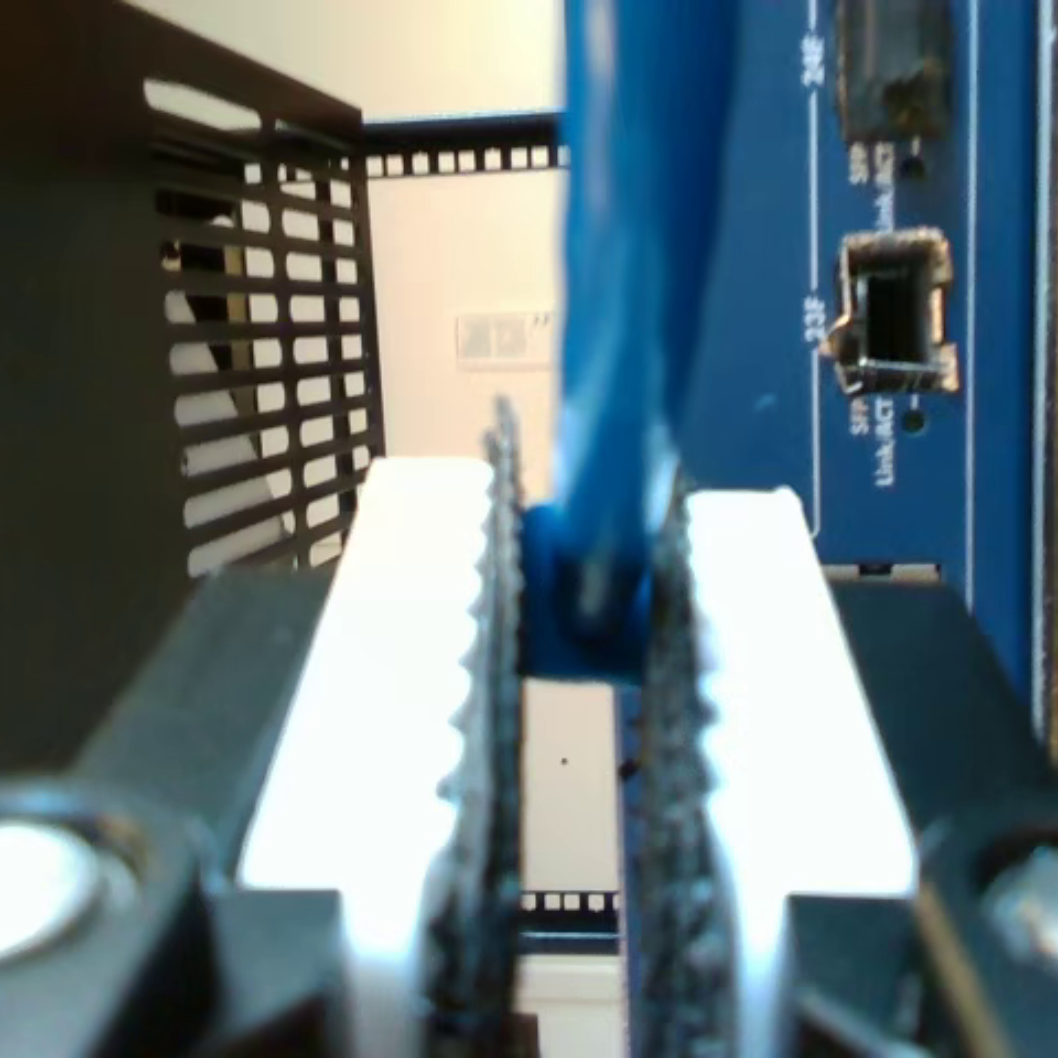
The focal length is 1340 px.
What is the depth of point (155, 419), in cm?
37.4
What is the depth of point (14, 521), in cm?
30.9
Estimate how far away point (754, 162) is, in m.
0.145
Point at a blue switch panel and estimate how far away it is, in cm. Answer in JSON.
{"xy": [992, 441], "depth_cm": 14.4}
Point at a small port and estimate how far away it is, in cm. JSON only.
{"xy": [893, 333], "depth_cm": 14.4}
